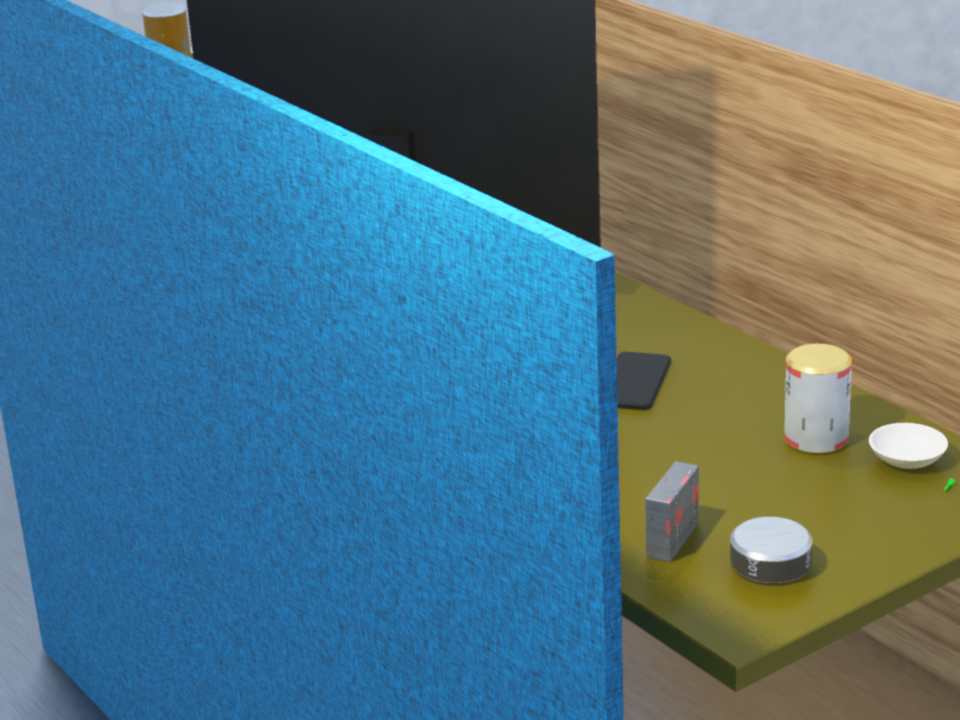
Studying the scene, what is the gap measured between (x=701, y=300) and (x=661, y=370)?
76.5 cm

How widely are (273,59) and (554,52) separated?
0.370 meters

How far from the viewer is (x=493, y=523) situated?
6.147ft

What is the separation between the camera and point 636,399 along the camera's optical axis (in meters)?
2.408

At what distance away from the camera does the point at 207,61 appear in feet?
8.364

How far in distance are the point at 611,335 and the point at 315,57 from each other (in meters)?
0.985

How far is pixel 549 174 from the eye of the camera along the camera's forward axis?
249.1cm

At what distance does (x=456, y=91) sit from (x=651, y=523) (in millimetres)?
677

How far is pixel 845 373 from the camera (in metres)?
2.243

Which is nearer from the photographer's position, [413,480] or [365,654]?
[413,480]

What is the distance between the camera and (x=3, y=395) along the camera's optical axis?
117.17 inches

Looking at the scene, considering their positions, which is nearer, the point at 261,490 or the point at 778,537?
the point at 778,537

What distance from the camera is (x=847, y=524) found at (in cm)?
214.2

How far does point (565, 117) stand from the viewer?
2.451m

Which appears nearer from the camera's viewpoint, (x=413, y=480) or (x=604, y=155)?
(x=413, y=480)

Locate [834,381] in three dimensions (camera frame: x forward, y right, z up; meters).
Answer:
(2.238, 0.401, -0.024)

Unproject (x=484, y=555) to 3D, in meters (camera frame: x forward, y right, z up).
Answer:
(1.907, 0.004, -0.189)
